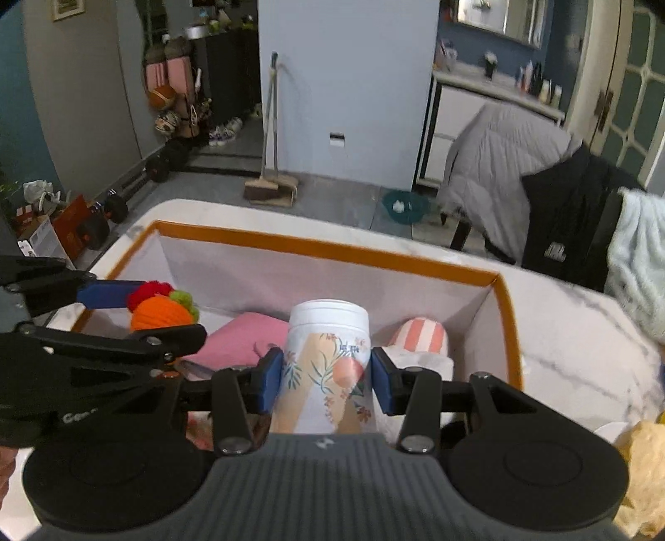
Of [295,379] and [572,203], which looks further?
[572,203]

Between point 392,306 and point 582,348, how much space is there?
278 mm

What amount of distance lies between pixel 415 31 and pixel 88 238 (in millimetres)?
2066

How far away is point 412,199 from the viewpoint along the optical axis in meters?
1.701

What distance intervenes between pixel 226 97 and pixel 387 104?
5.839ft

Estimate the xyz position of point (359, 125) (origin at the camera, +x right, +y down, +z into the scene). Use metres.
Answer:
(0.164, -0.851, 1.550)

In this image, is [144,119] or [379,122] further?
[144,119]

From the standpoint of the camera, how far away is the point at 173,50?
175.8 centimetres

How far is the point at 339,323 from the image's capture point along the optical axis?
0.435 ft

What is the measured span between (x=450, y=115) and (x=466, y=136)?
3.034 ft

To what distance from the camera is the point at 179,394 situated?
7.9 centimetres

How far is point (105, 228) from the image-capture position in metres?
1.469

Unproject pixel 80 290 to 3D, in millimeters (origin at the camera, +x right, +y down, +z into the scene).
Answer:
(-152, 6, 146)

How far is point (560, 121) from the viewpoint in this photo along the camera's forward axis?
118.9cm

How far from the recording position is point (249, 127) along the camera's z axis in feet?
8.735

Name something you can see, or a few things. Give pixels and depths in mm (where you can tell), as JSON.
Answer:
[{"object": "white floral-print bottle", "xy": [326, 366], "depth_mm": 120}, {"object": "pink cloth", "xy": [241, 337], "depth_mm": 248}, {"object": "striped white plush", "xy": [422, 339], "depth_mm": 228}, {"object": "yellow plush", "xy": [642, 470]}]

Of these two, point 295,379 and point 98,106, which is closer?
point 295,379

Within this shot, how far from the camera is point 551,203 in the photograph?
21.19 inches
